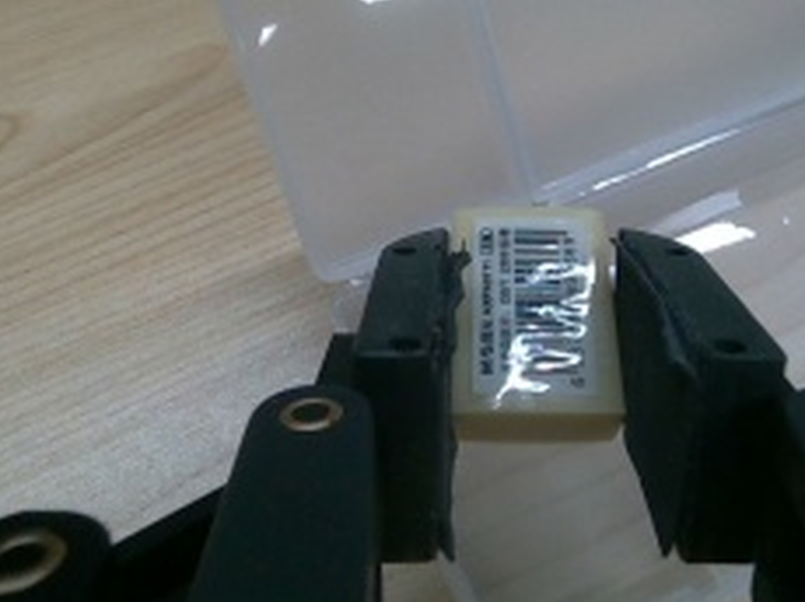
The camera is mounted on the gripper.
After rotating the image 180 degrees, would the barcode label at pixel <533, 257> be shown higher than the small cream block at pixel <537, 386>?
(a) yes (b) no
b
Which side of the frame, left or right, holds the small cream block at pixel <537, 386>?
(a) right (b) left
a
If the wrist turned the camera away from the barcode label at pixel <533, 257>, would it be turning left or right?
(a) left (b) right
a
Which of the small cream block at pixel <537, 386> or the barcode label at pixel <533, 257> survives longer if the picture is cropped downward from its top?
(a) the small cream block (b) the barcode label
a
